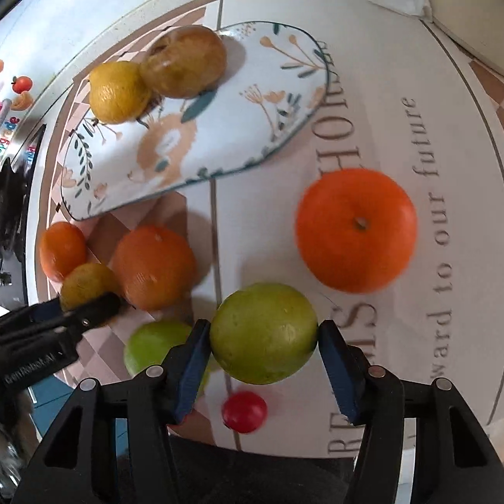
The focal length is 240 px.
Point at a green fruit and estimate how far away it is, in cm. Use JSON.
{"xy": [265, 328], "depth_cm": 9.0}
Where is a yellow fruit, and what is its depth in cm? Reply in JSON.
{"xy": [118, 91], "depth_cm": 12.5}
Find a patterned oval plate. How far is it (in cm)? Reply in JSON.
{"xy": [271, 88], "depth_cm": 13.9}
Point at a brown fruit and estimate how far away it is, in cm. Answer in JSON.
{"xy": [166, 72], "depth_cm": 11.2}
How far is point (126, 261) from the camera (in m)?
0.120
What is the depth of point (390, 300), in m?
0.130
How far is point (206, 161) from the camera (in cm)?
14.7
